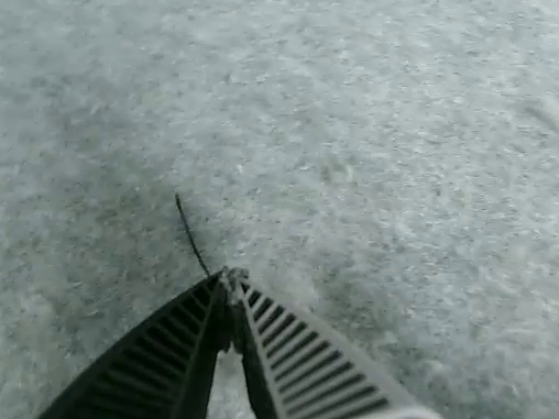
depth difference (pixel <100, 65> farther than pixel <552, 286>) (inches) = 2.0
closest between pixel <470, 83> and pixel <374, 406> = pixel <374, 406>
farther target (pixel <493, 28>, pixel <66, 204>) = pixel <493, 28>
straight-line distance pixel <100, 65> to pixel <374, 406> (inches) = 10.5
